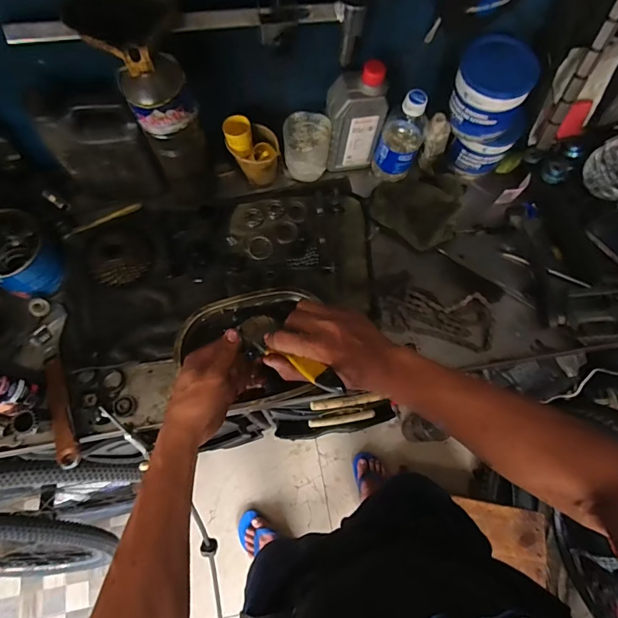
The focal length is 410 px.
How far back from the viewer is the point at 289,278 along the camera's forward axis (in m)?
0.628

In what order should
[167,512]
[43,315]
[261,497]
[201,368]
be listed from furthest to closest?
[261,497] > [43,315] > [201,368] > [167,512]

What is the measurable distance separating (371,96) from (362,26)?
0.087 m

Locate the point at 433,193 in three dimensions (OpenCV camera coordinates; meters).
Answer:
(0.202, -0.187, 0.673)

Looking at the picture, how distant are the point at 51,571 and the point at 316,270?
4.235 ft

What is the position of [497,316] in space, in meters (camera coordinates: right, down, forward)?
(0.281, 0.012, 0.616)

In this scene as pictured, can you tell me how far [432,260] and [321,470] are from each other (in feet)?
3.051

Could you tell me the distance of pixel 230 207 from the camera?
67.3cm

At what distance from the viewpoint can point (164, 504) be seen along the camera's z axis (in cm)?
39.1

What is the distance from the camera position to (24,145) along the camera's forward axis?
589 millimetres

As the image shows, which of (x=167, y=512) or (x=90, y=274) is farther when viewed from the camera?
(x=90, y=274)

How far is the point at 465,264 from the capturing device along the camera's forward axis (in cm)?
68.3

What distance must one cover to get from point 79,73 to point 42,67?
1.78 inches

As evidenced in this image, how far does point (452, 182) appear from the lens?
669mm

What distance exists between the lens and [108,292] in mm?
618

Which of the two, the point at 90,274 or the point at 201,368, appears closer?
the point at 201,368

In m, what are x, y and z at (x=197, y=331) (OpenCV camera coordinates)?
(-0.158, 0.031, 0.584)

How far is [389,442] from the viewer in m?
1.362

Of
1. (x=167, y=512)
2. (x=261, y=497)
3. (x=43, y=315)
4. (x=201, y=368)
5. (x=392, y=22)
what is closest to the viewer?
(x=167, y=512)

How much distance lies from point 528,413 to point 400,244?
1.162 ft

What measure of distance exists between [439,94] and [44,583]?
5.361ft

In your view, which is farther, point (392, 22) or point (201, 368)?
point (392, 22)

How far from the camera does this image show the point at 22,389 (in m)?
0.519
